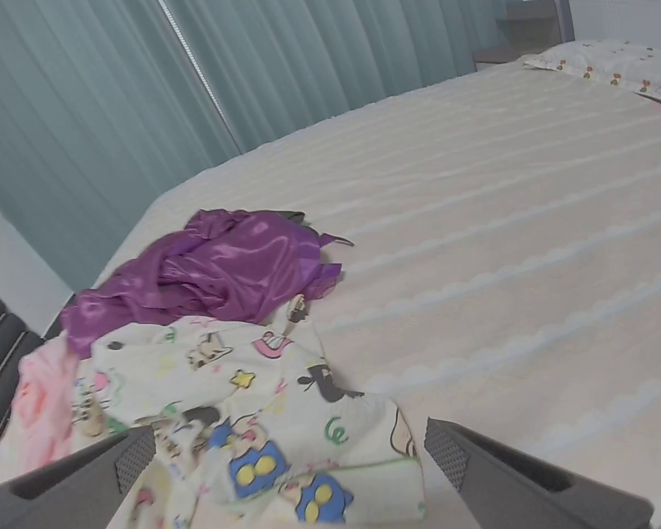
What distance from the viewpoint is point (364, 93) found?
1.265 meters

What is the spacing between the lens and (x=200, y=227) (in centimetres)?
34.4

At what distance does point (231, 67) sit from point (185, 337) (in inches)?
52.15

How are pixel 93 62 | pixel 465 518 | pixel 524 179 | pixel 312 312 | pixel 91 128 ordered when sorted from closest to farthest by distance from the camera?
pixel 465 518 → pixel 312 312 → pixel 524 179 → pixel 93 62 → pixel 91 128

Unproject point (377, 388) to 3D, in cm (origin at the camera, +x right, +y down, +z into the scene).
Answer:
(4.0, 9.8, 21.9)

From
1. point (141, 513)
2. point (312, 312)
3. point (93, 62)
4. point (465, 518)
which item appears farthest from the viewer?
point (93, 62)

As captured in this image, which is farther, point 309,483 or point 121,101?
point 121,101

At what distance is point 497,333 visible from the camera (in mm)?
221

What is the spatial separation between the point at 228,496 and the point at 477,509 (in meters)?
0.150

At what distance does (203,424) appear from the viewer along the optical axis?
0.628 feet

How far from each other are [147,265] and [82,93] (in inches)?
59.26

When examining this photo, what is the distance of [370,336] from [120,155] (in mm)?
1627

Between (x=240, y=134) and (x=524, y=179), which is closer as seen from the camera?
(x=524, y=179)

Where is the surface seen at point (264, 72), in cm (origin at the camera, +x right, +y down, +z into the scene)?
(-26.6, -86.9, 114.8)

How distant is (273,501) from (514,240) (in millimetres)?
332

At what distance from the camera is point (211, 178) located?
3.216ft

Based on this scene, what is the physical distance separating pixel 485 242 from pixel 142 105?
1.527 metres

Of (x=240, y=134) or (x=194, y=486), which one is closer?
(x=194, y=486)

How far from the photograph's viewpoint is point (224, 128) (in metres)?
1.263

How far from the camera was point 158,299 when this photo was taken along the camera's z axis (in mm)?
253

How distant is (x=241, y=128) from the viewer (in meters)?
1.279

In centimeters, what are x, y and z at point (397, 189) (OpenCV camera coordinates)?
(10.7, -11.7, 45.2)

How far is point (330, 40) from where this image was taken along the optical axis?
110.9 cm
